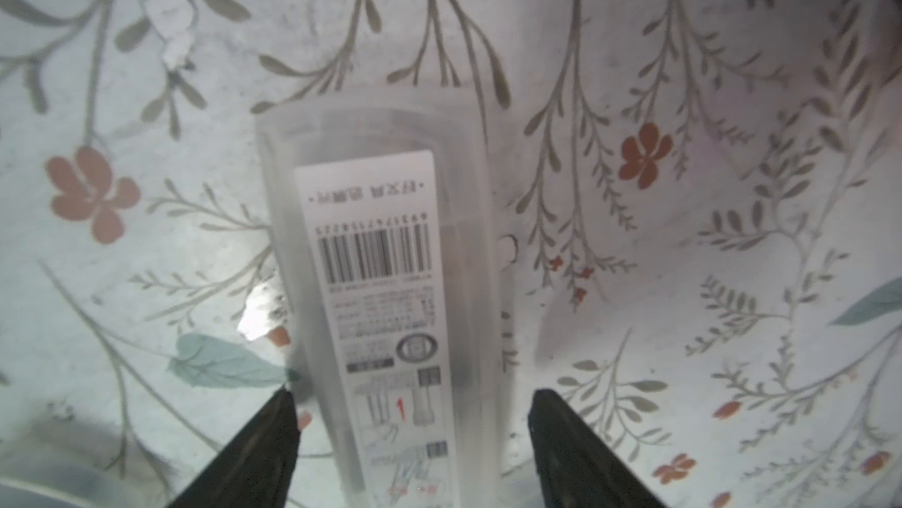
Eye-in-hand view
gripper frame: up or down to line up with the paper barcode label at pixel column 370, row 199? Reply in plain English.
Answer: In gripper coordinates, the vertical direction toward the paper barcode label at pixel column 370, row 199 is up.
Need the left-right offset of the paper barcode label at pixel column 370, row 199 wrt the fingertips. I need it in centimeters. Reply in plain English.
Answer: The sideways correction needed to align the end effector with the paper barcode label at pixel column 370, row 199 is 1.2 centimeters to the left.
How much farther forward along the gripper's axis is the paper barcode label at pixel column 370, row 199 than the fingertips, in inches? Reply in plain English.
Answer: Measured along the approach axis, the fingertips are short of the paper barcode label at pixel column 370, row 199 by 0.4 inches.
